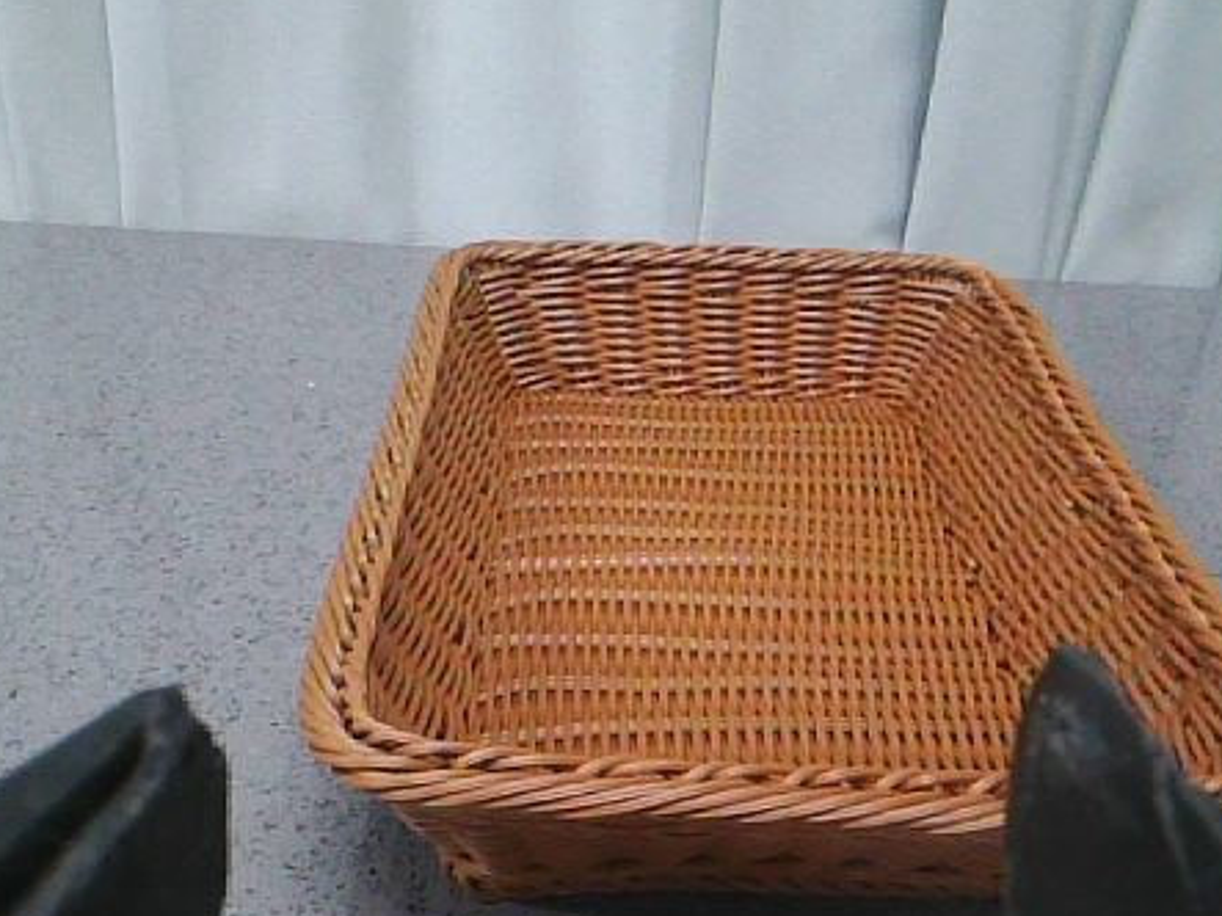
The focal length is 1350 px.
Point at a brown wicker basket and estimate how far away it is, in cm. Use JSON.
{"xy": [729, 536], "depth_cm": 49.2}
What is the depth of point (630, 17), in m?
0.697
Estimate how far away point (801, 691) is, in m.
0.418
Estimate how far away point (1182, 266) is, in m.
0.785
